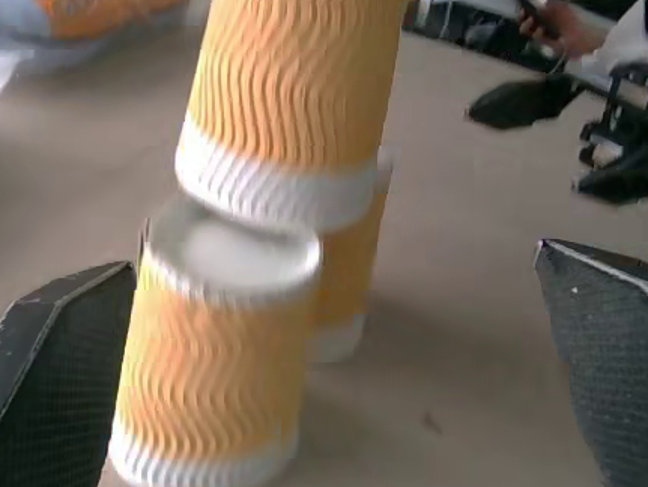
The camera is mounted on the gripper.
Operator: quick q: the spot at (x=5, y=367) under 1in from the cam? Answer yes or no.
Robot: no
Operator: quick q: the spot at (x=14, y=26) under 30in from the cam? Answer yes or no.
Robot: yes
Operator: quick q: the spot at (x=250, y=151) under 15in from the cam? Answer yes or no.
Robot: yes
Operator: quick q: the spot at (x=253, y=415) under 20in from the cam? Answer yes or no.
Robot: yes
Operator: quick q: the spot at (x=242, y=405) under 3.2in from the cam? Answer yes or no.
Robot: no
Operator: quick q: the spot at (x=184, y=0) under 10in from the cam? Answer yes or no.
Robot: no
